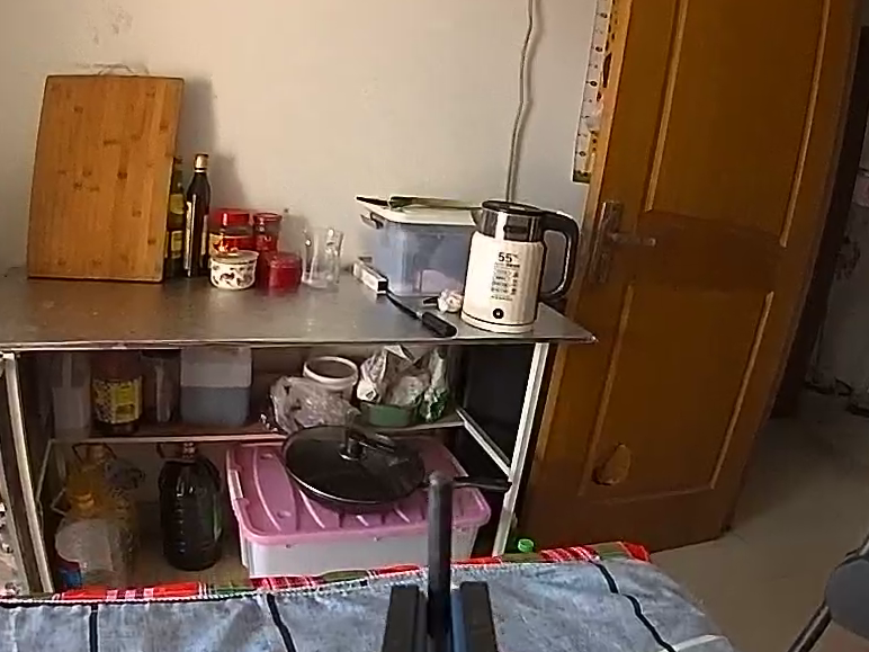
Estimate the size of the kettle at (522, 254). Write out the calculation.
Physical size ≈ 23.7 cm
Edges: (510, 330), (530, 207)
Apparent size = sqrt((530 - 510)^2 + (330 - 207)^2) = 125 px
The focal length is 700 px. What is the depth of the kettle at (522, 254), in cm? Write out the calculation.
Distance = focal length * physical size / apparent size = 700 * 23.7 / 125 = 132.7 cm
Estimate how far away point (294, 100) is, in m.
1.386
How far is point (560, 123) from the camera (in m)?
1.636
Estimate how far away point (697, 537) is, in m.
2.032
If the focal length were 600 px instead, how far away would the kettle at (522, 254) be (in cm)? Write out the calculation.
Distance = focal length * physical size / apparent size = 600 * 23.7 / 125 = 113.8 cm
